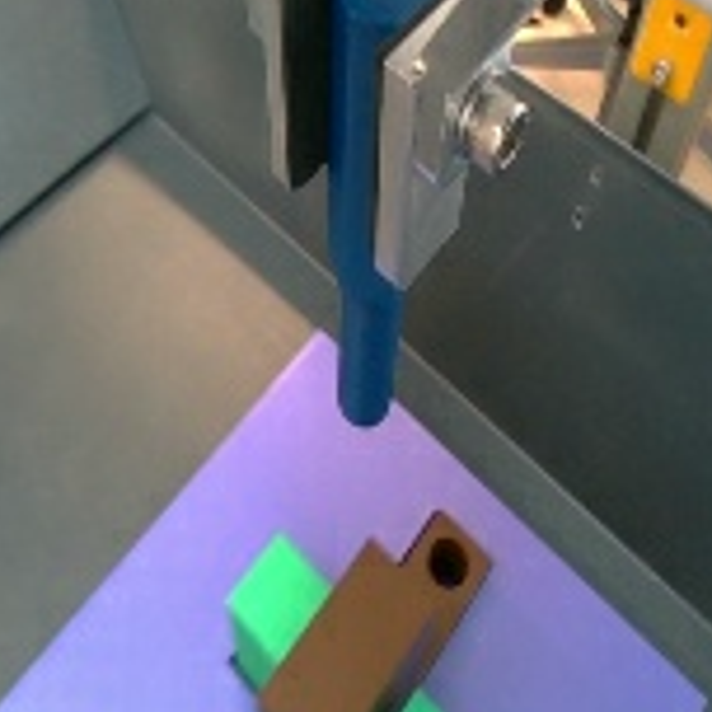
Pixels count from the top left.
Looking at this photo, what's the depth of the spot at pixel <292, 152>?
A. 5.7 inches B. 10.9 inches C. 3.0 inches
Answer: A
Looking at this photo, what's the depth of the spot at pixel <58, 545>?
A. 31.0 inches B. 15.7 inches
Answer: B
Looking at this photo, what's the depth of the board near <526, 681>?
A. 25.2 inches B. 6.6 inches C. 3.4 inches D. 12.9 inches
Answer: D
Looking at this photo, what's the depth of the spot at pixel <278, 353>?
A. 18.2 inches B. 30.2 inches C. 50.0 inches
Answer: A
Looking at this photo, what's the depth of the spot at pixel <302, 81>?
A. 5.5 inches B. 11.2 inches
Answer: A
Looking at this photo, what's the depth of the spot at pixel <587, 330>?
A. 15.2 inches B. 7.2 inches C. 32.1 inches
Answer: A
